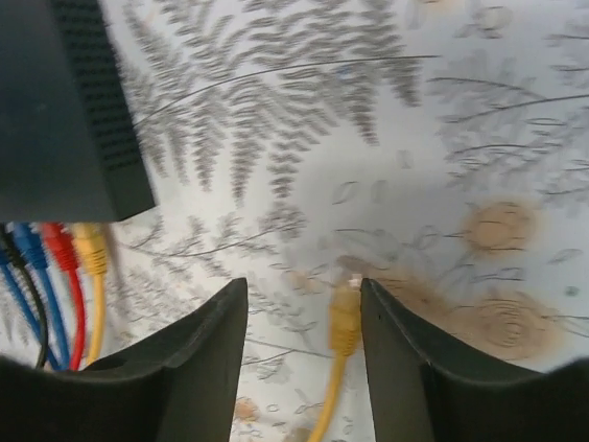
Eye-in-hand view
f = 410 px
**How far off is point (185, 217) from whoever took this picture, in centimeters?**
About 20.1 cm

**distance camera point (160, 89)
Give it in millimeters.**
About 181 mm

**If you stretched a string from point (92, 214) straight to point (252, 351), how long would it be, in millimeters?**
About 102 mm

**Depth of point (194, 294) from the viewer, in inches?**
About 8.5 in

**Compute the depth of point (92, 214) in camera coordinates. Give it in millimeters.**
About 192 mm

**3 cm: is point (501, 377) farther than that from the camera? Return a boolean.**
True

